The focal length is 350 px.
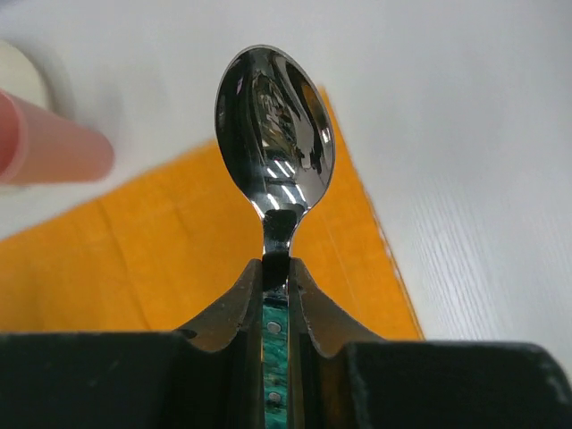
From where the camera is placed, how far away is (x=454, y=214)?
1.110 feet

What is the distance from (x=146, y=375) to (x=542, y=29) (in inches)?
16.90

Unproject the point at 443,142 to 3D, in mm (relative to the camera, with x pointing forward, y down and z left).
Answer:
(341, -73, -154)

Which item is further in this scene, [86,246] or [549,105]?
[86,246]

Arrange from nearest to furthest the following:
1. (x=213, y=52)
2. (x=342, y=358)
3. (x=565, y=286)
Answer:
(x=342, y=358) < (x=565, y=286) < (x=213, y=52)

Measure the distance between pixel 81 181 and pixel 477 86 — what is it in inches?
17.03

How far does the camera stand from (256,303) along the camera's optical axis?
0.099m

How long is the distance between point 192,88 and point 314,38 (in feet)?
0.477

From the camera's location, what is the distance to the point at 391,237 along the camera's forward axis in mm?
351

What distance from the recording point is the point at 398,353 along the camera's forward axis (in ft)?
0.108

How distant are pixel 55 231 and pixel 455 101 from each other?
481mm

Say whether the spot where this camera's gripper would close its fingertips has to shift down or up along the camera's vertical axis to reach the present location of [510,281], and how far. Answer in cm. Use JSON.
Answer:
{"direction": "down", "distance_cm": 4.0}

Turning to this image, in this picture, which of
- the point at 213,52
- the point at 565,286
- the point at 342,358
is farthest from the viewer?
the point at 213,52

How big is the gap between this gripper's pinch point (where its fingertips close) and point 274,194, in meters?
0.033

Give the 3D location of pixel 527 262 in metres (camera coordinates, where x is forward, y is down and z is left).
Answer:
(0.325, 0.042, -0.227)

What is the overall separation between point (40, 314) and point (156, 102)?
11.97 inches

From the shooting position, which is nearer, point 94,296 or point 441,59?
point 441,59

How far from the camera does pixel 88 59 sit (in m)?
0.426

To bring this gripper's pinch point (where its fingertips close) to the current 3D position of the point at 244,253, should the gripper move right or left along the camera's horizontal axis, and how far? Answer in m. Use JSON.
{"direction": "left", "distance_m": 0.041}

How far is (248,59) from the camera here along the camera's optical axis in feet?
0.447

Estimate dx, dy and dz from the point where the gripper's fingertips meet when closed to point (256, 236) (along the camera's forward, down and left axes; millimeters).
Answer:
(229, 0, 28)

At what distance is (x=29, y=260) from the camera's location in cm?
44.2

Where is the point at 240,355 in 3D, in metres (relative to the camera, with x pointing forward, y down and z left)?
(0.063, 0.025, 0.008)

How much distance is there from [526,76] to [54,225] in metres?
0.547

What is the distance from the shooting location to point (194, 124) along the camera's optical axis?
396mm

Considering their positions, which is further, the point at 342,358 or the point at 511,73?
the point at 511,73

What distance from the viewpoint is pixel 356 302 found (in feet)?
1.167
